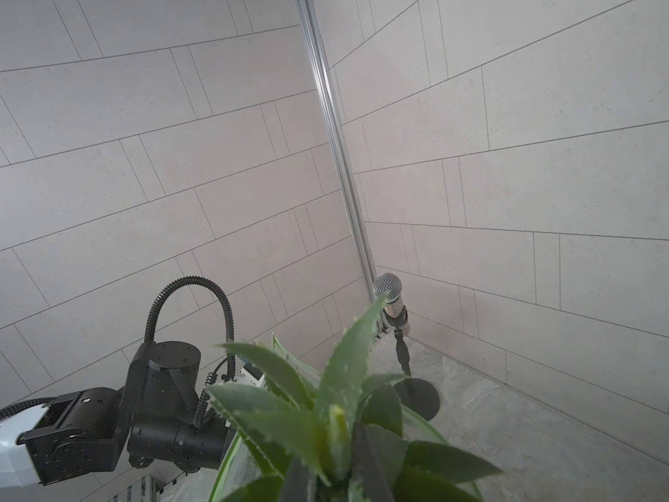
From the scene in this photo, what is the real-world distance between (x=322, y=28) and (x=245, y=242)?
1.641 ft

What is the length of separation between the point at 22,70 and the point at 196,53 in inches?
11.49

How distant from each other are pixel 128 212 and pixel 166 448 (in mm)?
468

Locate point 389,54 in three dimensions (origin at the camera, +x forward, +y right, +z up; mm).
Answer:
(591, 104, 349)

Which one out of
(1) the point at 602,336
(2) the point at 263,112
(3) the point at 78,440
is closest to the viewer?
(3) the point at 78,440

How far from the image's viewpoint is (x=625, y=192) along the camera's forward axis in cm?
38.1

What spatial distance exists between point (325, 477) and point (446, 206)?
607 millimetres

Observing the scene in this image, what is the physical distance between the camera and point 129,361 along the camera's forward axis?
64.5 cm

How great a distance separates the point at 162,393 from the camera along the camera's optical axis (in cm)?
33.3

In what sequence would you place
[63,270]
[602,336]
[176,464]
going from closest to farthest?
[176,464] → [602,336] → [63,270]

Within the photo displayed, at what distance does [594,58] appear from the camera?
0.36 meters

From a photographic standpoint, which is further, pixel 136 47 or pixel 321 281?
pixel 321 281

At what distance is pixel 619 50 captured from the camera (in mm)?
342

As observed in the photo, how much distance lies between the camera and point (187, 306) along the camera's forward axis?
695 millimetres

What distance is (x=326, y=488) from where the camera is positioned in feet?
0.24

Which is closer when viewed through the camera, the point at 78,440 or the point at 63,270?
the point at 78,440

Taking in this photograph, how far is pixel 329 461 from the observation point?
0.247 ft

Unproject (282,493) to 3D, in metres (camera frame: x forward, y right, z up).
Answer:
(0.063, -0.012, -0.050)

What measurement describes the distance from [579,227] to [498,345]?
297 millimetres

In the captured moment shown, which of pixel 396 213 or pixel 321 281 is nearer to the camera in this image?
pixel 396 213

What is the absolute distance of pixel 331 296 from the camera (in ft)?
2.95

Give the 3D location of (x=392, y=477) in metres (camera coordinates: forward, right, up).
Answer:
(0.076, 0.015, -0.056)

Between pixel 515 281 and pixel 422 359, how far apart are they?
33.2cm
